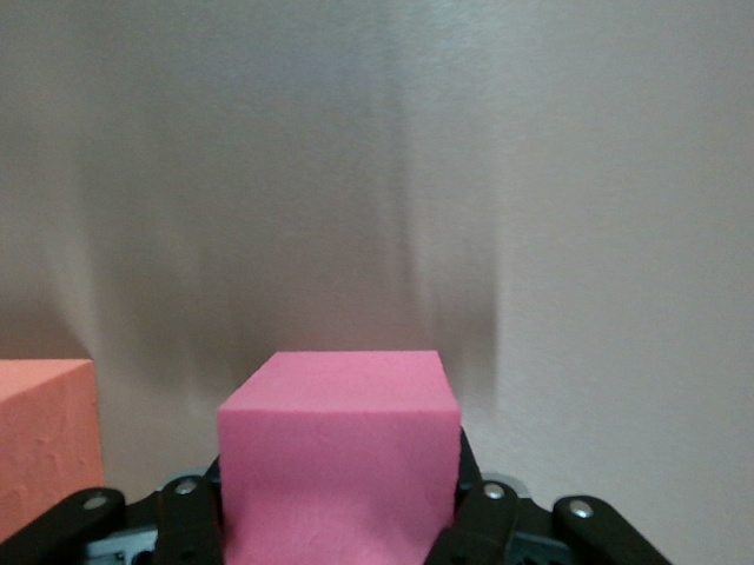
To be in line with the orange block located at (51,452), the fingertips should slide 9.8 cm to the left.
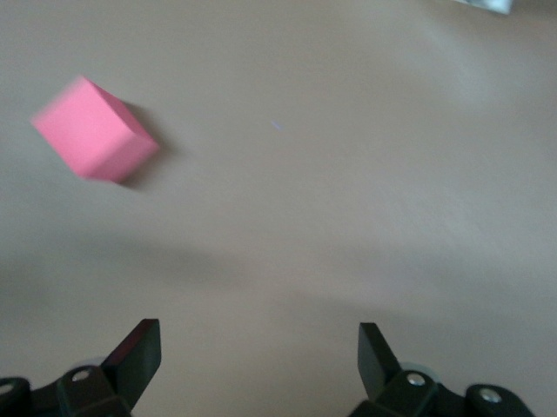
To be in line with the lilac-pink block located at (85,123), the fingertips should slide 15.2 cm to the left.
